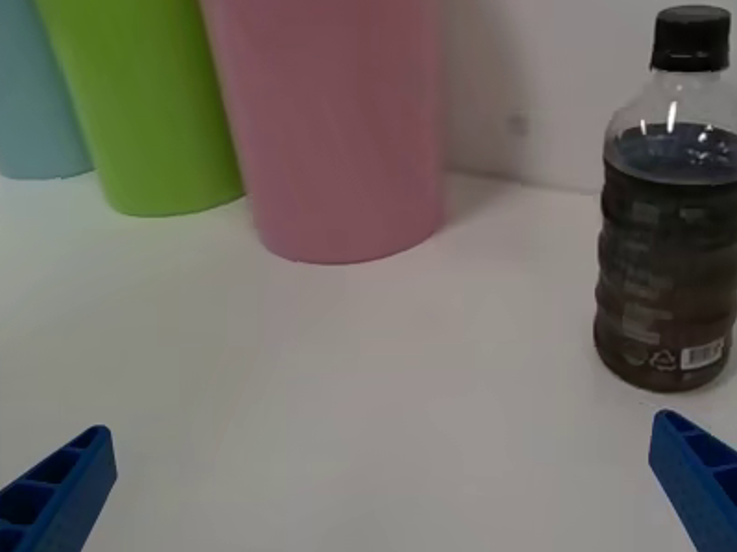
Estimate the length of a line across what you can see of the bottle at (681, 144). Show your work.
True size ~ 18.4 cm
Edges: (668, 390), (689, 5)
Apparent size = sqrt((689 - 668)**2 + (390 - 5)**2) = 386 px
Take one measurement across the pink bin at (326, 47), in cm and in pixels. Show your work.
True size ~ 14.4 cm
Edges: (223, 87), (440, 71)
Apparent size = sqrt((440 - 223)**2 + (87 - 71)**2) = 218 px
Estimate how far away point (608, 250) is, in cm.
35.3
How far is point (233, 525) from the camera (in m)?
0.318
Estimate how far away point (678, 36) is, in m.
0.296
